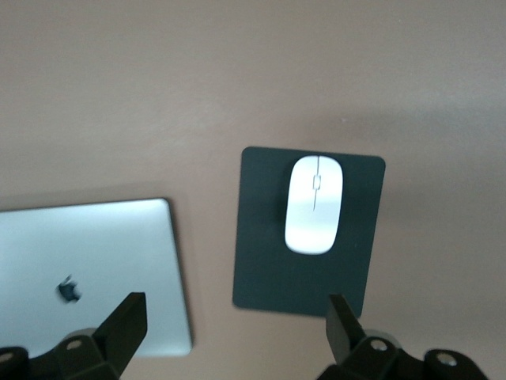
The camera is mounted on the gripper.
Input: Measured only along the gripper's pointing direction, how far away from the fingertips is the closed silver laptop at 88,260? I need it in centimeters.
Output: 22.0 cm.
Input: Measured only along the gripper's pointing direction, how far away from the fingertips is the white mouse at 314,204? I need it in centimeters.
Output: 18.0 cm.
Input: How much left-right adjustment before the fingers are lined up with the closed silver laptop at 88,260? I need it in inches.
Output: Roughly 8.0 in left for the closed silver laptop at 88,260.
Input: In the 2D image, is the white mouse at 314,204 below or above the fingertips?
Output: The white mouse at 314,204 appears above the fingertips in the 2D image.
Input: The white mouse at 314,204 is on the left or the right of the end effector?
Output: Hmm, right.
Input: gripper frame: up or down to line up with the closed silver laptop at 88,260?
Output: In the end effector's frame, pointing straight at the closed silver laptop at 88,260 requires the gripper to move down.
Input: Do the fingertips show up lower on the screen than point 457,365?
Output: No.
